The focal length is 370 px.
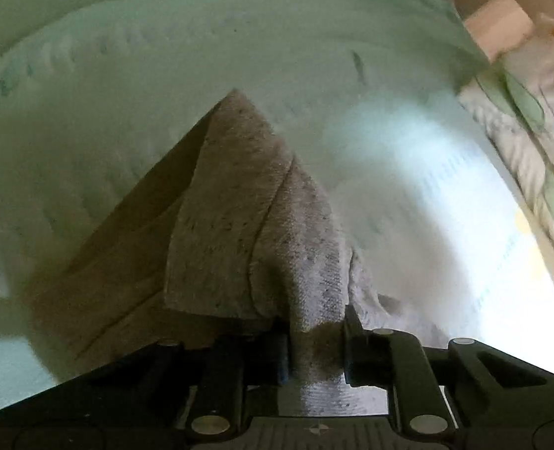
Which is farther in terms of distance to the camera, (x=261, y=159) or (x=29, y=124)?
(x=29, y=124)

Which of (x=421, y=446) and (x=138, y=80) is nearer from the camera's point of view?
(x=421, y=446)

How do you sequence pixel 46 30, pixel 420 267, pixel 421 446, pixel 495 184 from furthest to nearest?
1. pixel 495 184
2. pixel 420 267
3. pixel 46 30
4. pixel 421 446

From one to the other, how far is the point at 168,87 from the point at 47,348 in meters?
0.214

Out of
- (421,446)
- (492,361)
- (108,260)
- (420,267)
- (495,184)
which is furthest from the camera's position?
(495,184)

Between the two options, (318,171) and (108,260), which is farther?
(318,171)

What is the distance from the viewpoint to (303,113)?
0.348 m

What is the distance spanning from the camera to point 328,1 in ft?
1.610

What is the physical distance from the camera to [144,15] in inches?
11.65

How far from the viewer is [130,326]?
16.8 cm

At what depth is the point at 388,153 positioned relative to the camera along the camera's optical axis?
39.2 centimetres

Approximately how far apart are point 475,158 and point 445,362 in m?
0.534

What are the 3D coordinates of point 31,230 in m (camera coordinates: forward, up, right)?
(0.188, -0.003, -0.151)

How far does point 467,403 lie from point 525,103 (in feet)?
2.099

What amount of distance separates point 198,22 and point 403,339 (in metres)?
0.354

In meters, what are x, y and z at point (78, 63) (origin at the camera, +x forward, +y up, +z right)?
(0.244, 0.127, -0.163)

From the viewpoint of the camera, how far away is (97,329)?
0.168 meters

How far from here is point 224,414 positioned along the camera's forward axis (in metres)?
0.064

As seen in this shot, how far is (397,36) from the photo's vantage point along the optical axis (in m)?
0.563

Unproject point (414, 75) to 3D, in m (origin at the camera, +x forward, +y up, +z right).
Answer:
(0.524, 0.241, 0.213)

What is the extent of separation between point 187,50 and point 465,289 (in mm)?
379

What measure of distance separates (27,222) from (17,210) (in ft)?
0.035

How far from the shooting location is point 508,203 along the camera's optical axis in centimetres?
52.2
